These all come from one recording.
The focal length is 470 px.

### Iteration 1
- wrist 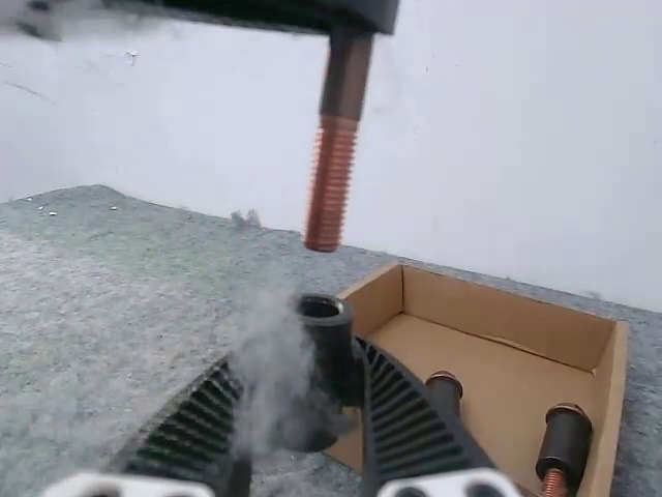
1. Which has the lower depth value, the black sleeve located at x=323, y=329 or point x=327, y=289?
black sleeve located at x=323, y=329
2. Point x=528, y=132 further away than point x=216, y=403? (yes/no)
Yes
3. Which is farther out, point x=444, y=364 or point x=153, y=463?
point x=444, y=364

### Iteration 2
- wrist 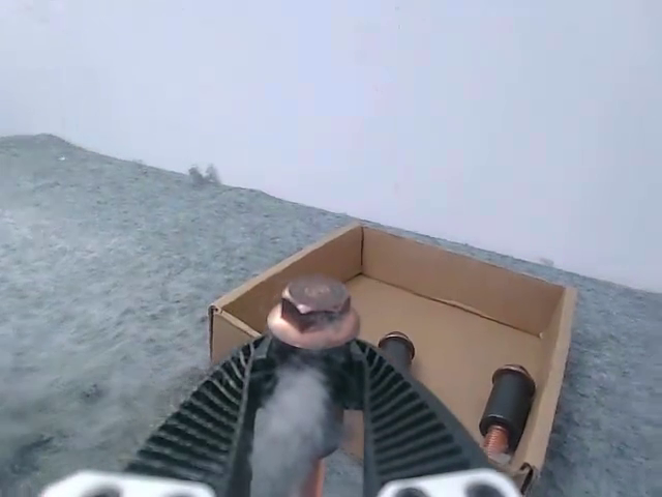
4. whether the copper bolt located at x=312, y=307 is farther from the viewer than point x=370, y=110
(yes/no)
No
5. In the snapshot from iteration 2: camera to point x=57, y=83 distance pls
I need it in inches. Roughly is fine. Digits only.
22

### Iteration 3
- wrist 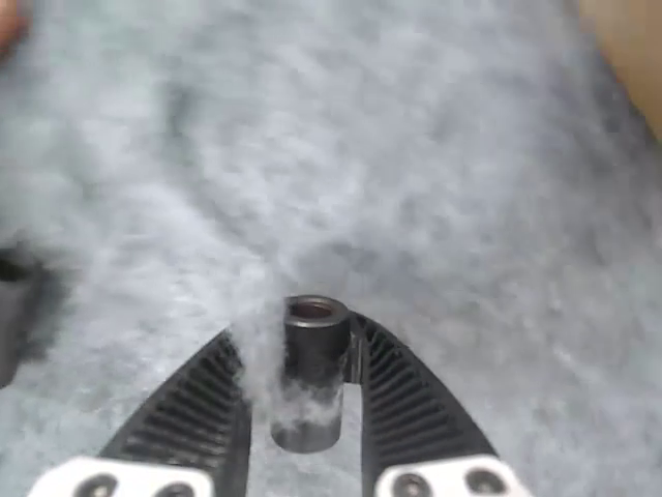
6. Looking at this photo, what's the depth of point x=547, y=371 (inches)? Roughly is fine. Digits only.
5
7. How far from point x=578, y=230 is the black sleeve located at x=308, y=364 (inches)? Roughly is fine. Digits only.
3
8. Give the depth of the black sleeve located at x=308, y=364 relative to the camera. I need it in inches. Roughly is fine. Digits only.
4
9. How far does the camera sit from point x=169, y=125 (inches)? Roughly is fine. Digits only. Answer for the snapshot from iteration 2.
20

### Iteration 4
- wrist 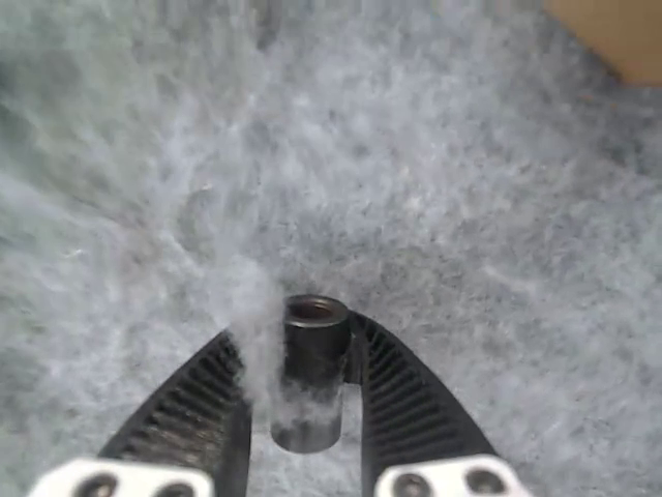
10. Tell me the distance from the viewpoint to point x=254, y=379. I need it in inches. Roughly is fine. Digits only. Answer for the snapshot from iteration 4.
4
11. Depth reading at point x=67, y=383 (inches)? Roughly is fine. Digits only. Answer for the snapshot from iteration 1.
10

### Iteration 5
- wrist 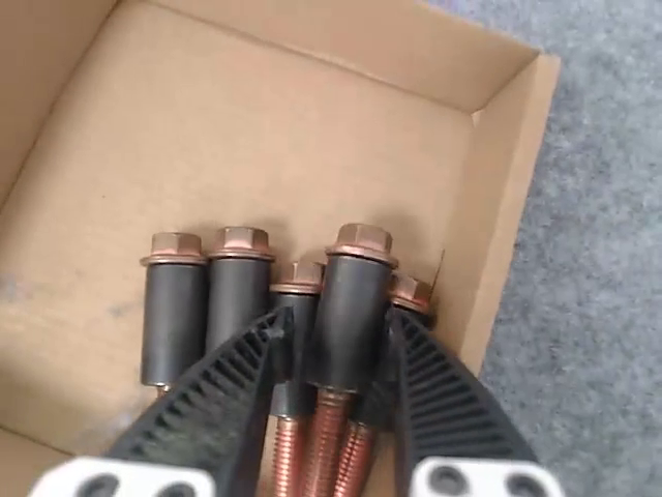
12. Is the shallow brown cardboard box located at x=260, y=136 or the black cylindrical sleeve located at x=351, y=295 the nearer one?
black cylindrical sleeve
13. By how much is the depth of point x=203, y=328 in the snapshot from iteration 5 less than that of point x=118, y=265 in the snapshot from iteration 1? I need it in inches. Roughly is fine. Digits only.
11
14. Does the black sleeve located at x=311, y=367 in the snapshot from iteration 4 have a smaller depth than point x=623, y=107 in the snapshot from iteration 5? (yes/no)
Yes
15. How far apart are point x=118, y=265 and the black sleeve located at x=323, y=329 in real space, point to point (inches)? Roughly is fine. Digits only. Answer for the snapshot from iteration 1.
14
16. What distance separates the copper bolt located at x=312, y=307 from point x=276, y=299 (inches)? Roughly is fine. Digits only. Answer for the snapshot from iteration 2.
7
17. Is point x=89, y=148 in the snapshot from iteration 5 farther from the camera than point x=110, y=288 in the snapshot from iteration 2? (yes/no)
No
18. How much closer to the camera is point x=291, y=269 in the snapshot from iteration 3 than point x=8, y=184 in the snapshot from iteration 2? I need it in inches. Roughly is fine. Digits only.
13
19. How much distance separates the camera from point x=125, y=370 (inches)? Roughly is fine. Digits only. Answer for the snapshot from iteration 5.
6
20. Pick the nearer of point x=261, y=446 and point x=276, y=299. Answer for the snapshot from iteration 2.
point x=261, y=446
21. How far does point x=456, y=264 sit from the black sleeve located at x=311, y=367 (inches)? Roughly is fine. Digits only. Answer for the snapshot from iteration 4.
2
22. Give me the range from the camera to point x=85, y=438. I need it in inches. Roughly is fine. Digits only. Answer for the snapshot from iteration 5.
5
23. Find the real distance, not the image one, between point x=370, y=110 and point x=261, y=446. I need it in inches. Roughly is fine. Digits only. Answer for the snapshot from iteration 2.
14
